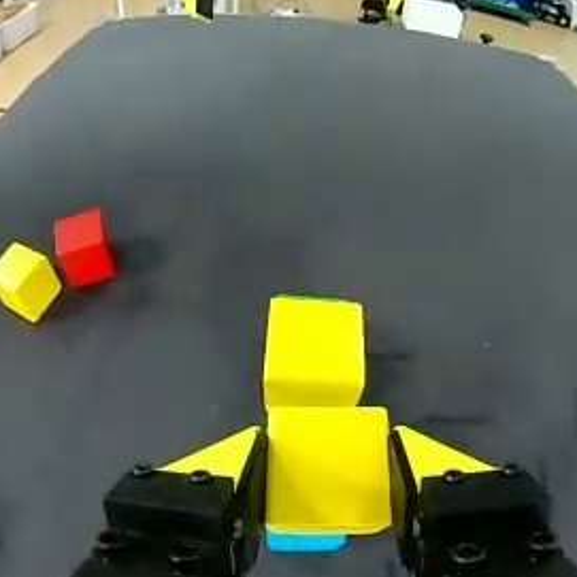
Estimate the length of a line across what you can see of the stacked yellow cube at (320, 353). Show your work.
Real size ≈ 3.0 cm
Edges: (265, 353), (365, 353)
Size in the image = 365 − 265 = 100 px
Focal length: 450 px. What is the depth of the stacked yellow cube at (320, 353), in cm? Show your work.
Depth = focal length × real size / size in the image = 450 × 3.0 / 100 = 13.5 cm
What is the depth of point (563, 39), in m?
3.145
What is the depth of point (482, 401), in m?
0.226
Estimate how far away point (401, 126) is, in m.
0.384
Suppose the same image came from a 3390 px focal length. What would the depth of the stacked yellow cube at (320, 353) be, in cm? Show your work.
Depth = focal length × real size / size in the image = 3390 × 3.0 / 100 = 101.7 cm
